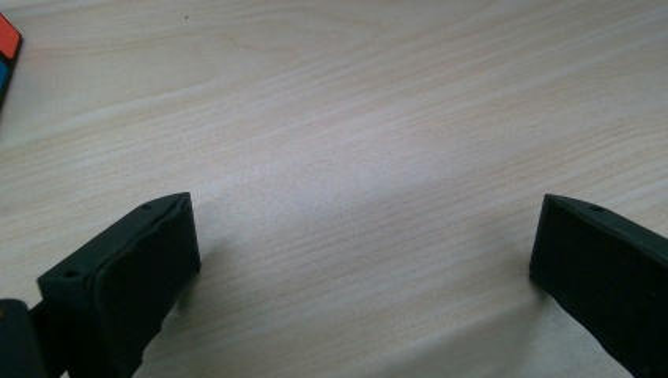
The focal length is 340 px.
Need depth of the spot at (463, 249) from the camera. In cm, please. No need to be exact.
10
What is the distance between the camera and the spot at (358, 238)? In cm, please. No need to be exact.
10
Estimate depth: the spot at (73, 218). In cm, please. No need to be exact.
10
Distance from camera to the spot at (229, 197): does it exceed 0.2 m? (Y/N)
N
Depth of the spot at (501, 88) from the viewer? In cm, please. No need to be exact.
12
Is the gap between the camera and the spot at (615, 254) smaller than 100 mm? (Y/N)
Y
